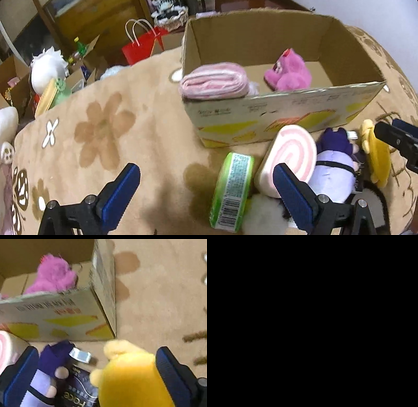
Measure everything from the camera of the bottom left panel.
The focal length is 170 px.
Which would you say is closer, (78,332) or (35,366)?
(35,366)

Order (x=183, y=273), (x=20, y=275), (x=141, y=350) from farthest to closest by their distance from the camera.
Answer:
(x=20, y=275) > (x=183, y=273) > (x=141, y=350)

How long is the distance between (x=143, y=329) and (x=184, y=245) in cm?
17.9

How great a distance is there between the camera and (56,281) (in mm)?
224

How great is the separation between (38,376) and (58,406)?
42 millimetres

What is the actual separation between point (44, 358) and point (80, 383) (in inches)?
1.87

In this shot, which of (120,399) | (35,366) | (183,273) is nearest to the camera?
(35,366)

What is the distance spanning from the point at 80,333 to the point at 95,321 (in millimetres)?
38

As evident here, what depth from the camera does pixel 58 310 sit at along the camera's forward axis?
0.14 meters

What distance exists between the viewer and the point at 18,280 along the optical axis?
0.952 feet

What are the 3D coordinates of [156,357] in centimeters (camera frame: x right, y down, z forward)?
(3.7, 2.5, 11.1)

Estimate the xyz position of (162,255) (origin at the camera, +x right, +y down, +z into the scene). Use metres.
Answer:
(0.101, -0.111, 0.249)

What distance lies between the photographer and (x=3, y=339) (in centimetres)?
18.1

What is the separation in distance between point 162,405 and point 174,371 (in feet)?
0.22

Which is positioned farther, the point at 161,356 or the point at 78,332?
the point at 78,332

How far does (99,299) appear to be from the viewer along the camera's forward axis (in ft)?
0.42

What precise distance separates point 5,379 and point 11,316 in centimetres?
9.8

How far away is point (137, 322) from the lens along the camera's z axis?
0.695 ft

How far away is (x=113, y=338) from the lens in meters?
0.20

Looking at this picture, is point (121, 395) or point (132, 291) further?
point (132, 291)

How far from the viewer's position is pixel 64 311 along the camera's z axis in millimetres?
139

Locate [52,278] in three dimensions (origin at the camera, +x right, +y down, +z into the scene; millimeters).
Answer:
(-73, -62, 223)

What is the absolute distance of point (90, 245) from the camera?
23.3 cm
